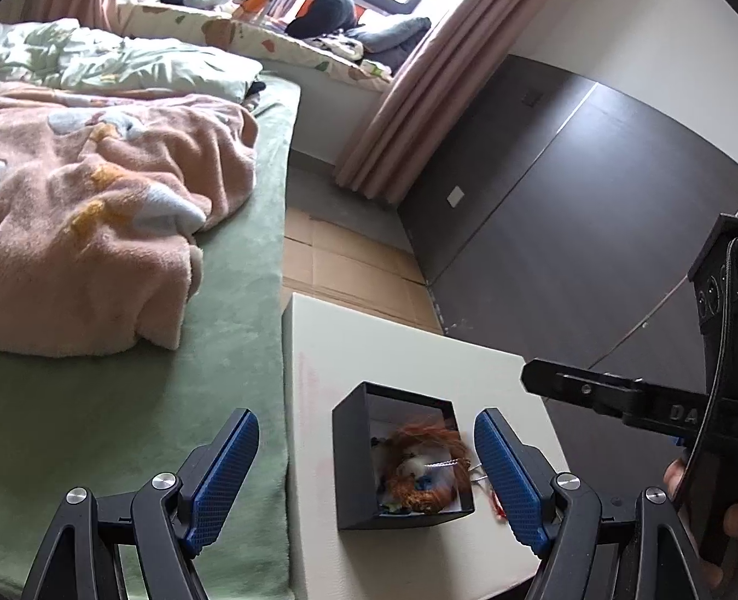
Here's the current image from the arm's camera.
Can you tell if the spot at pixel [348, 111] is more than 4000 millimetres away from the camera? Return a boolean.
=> false
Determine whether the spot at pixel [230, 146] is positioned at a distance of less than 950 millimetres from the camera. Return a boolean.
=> true
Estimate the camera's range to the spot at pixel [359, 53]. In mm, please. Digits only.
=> 1457
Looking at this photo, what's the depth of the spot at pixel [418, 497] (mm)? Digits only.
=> 244
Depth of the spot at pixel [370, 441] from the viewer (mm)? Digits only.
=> 235
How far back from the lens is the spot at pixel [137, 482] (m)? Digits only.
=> 0.171
